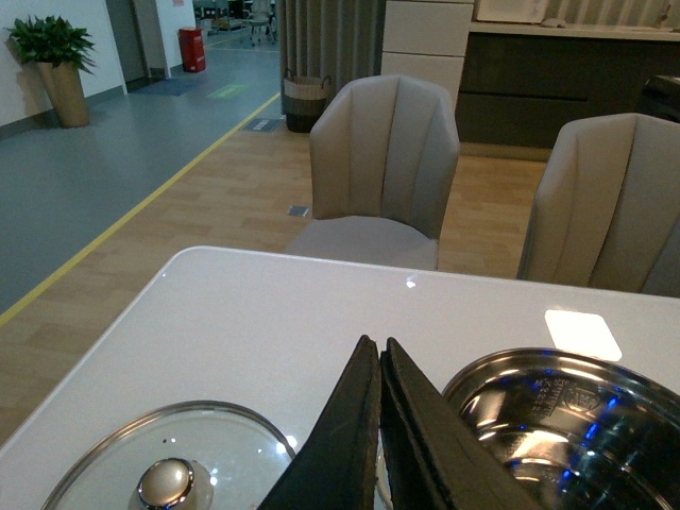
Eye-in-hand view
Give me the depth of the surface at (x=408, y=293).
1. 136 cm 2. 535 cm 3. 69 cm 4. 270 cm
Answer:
3
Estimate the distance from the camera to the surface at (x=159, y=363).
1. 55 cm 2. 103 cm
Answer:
1
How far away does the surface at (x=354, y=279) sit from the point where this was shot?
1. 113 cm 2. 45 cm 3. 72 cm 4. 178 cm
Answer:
3
